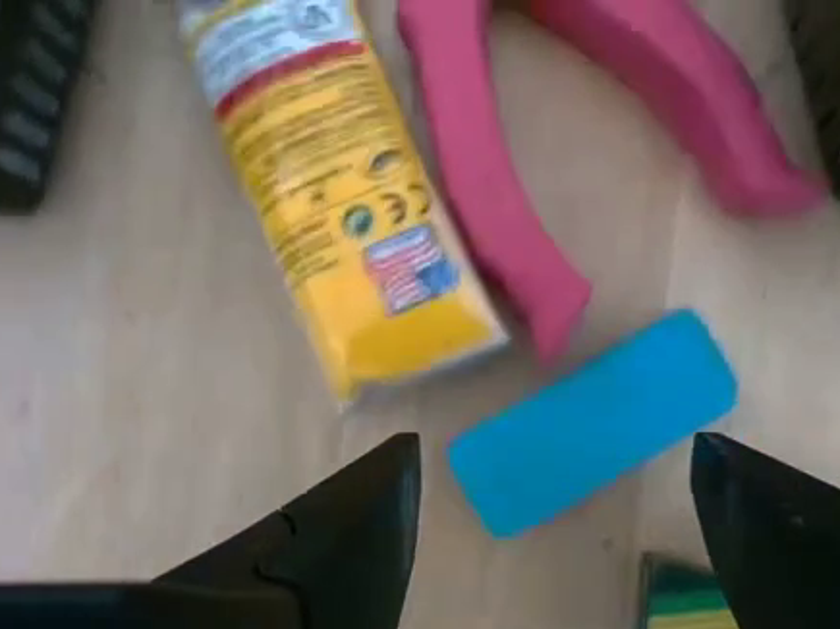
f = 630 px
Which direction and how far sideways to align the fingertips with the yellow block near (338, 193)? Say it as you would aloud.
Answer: Four centimetres to the left.
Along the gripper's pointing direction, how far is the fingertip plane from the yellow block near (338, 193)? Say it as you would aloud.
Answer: Two centimetres.
